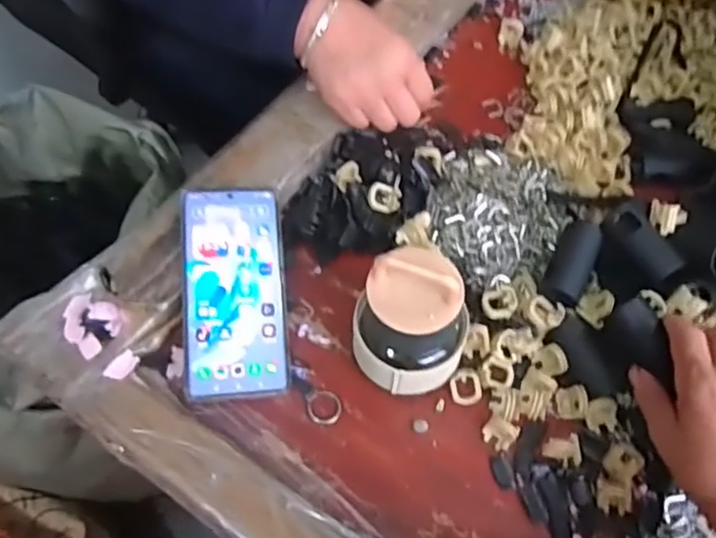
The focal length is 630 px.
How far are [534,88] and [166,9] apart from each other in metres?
0.353

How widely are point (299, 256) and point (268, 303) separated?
6.1 centimetres

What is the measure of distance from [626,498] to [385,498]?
6.36 inches

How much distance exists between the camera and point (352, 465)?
44.6 cm

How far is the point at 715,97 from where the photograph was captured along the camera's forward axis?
58.0 centimetres

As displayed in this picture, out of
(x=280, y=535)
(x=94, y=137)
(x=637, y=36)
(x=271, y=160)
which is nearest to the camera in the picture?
(x=280, y=535)

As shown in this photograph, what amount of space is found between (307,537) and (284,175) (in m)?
0.283

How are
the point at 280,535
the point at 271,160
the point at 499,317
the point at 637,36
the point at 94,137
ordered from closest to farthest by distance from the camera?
1. the point at 280,535
2. the point at 499,317
3. the point at 271,160
4. the point at 637,36
5. the point at 94,137

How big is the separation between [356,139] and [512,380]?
0.248 m

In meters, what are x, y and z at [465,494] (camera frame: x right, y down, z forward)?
(0.074, 0.156, 0.437)

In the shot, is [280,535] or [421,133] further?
[421,133]

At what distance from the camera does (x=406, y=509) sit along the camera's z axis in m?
0.433

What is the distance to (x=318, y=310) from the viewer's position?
0.506 m

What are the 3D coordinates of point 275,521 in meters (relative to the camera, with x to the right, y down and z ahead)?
(-0.054, 0.164, 0.410)

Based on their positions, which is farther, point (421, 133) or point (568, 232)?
point (421, 133)

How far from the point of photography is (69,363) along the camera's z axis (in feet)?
1.513

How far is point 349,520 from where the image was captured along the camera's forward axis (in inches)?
16.80

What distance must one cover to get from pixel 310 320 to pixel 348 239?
0.076 m

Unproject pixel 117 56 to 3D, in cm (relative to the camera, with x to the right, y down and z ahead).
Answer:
(-28.6, -25.2, 75.0)

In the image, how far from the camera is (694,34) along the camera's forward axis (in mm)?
576

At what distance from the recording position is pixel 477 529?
0.425 metres

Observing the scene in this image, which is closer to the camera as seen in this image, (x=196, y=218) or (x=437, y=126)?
(x=196, y=218)

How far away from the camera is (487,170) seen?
0.549 metres
